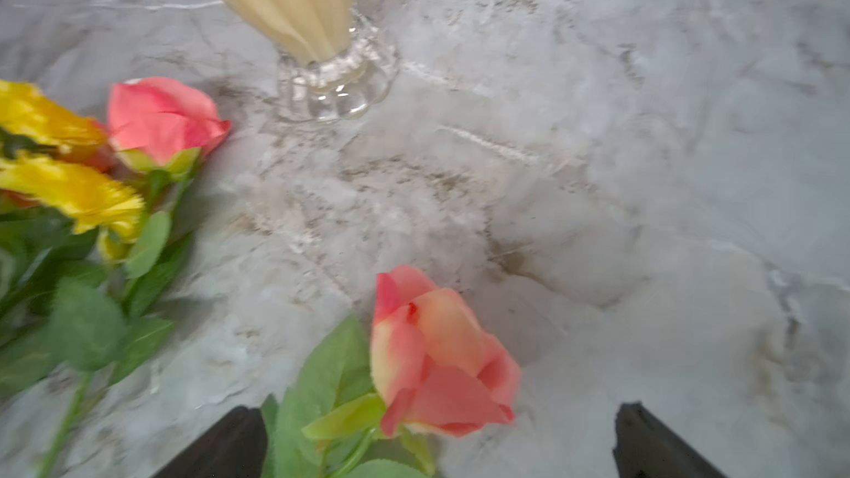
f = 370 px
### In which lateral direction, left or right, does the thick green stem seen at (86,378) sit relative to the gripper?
Left, that's it.

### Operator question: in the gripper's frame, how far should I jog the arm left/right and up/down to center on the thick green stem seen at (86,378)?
The gripper should go 20.8 cm to the left and 9.0 cm down.

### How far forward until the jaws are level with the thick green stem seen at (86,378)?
8.9 cm ahead.

